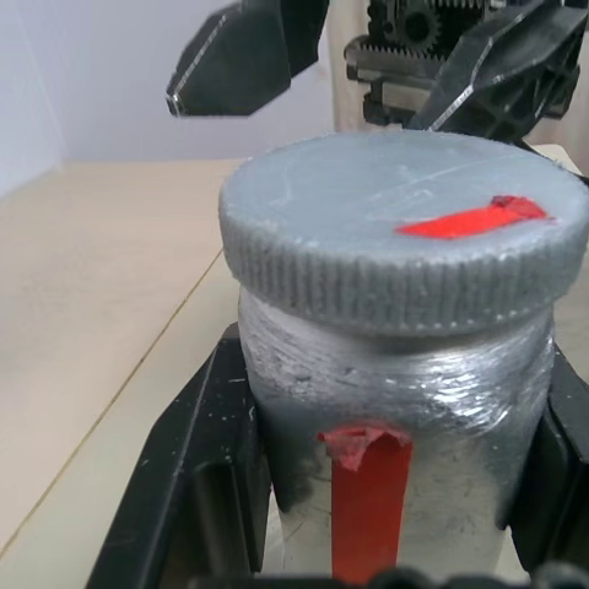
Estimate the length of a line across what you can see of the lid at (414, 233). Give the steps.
Real size ≈ 4.3 cm
Opposite edges: (222, 233), (587, 233)
Size in the image = 587 − 222 = 365 px
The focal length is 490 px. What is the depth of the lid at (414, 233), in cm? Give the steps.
Depth = focal length × real size ÷ size in the image = 490 × 4.3 ÷ 365 = 5.8 cm
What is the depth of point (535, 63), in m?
0.094
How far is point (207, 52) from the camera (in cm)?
10.8
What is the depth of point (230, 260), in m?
0.059
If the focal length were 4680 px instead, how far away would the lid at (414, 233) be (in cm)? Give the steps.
Depth = focal length × real size ÷ size in the image = 4680 × 4.3 ÷ 365 = 55.1 cm
